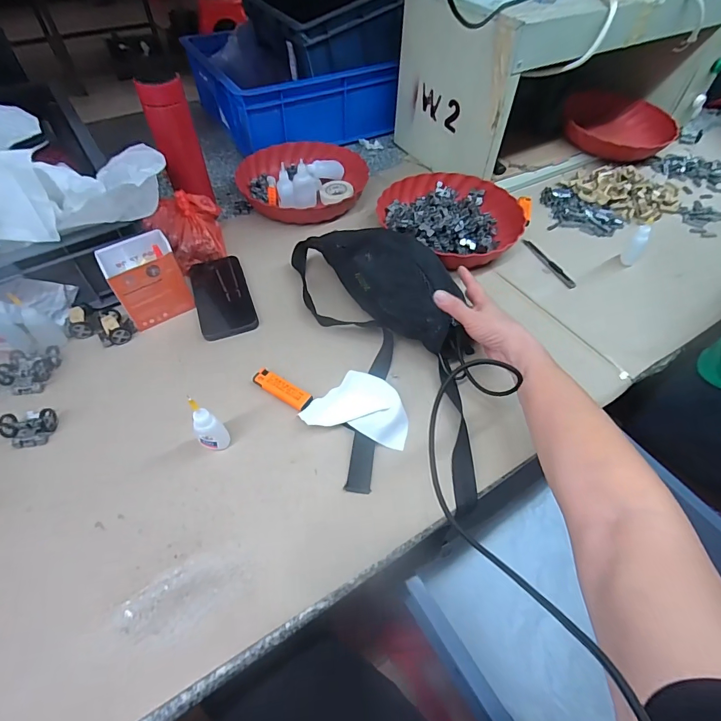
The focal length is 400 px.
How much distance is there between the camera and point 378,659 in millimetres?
486

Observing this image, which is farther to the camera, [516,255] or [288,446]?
[516,255]

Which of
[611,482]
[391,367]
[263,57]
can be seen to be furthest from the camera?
[263,57]

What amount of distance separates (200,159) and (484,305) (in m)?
0.528

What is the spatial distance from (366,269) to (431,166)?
1.481ft

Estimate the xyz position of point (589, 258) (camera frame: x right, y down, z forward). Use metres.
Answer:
(0.397, -0.176, 0.702)

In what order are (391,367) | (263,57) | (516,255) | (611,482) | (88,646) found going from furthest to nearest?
(263,57), (516,255), (391,367), (88,646), (611,482)

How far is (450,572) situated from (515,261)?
1.663ft

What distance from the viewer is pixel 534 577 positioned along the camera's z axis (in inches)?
23.93

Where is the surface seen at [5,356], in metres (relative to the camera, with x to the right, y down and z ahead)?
(-0.470, -0.005, 0.535)

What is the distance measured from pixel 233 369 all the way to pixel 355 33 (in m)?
0.732

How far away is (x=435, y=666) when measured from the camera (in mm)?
475

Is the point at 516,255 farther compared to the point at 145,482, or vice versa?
the point at 516,255

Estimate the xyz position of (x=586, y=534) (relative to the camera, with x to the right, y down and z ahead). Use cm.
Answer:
(17.8, 13.7, 31.8)

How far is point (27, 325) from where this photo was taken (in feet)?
1.734

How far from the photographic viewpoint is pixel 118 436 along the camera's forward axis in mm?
482

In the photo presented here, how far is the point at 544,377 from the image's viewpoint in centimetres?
41.0

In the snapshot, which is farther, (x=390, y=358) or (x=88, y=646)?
(x=390, y=358)

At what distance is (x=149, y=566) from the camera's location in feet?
1.281

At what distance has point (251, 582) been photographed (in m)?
0.387

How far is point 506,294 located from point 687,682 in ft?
1.628

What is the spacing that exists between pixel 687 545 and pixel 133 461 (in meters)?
0.518

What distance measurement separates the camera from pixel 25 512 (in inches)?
16.71
